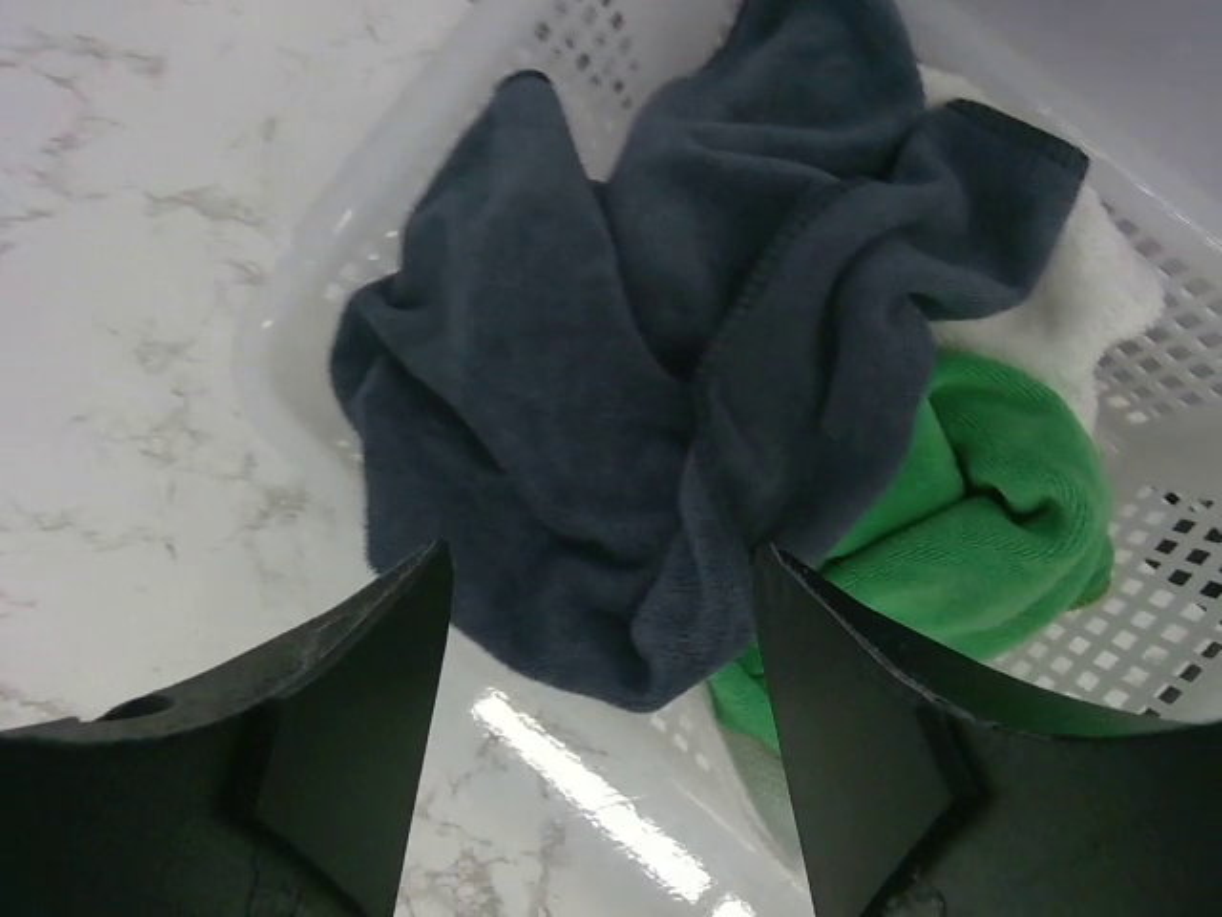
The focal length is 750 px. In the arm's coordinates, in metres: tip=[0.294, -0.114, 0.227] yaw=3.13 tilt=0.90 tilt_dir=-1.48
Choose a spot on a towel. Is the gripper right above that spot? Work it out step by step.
Towel: pixel (1096, 297)
Where the gripper would land: (638, 533)
Gap right in the picture ≈ 0.143 m
Gap up in the picture ≈ 0.074 m
Picture right, in the arm's axes = (cos(yaw), sin(yaw)) = (cos(3.13), sin(3.13)) = (-1.000, 0.012)
Picture up, in the arm's axes = (-sin(yaw), cos(yaw)) = (-0.012, -1.000)
Move = gap right × picture right + gap up × picture up = 0.143 × (-1.000, 0.012) + 0.074 × (-0.012, -1.000) = (-0.144, -0.072) m
New position = tip + move = (0.294, -0.114) + (-0.144, -0.072) = (0.150, -0.186) m
Length of the move = √((-0.144)² + (-0.072)²) = 0.161 m
Lined up (within 0.02 m)? 0.161 ≥ 0.02, so no
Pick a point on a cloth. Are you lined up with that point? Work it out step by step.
Cloth: pixel (621, 383)
Where the gripper would land: (638, 533)
Gap right in the picture ≈ -0.006 m
Gap up in the picture ≈ 0.050 m
Picture right, in the arm's axes = (cos(yaw), sin(yaw)) = (cos(3.13), sin(3.13)) = (-1.000, 0.012)
Picture up, in the arm's axes = (-sin(yaw), cos(yaw)) = (-0.012, -1.000)
Move = gap right × picture right + gap up × picture up = -0.006 × (-1.000, 0.012) + 0.050 × (-0.012, -1.000) = (0.005, -0.050) m
New position = tip + move = (0.294, -0.114) + (0.005, -0.050) = (0.299, -0.164) m
Length of the move = √(0.005² + (-0.050)²) = 0.050 m
Lined up (within 0.02 m)? 0.050 ≥ 0.02, so no
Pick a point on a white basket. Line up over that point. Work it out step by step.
White basket: pixel (1142, 650)
Where the gripper would land: (638, 533)
Gap right in the picture ≈ 0.182 m
Gap up in the picture ≈ -0.045 m
Picture right, in the arm's axes = (cos(yaw), sin(yaw)) = (cos(3.13), sin(3.13)) = (-1.000, 0.012)
Picture up, in the arm's axes = (-sin(yaw), cos(yaw)) = (-0.012, -1.000)
Move = gap right × picture right + gap up × picture up = 0.182 × (-1.000, 0.012) + (-0.045) × (-0.012, -1.000) = (-0.181, 0.047) m
New position = tip + move = (0.294, -0.114) + (-0.181, 0.047) = (0.113, -0.067) m
Length of the move = √((-0.181)² + 0.047²) = 0.187 m
Lined up already (within 0.02 m)? 0.187 ≥ 0.02, so no
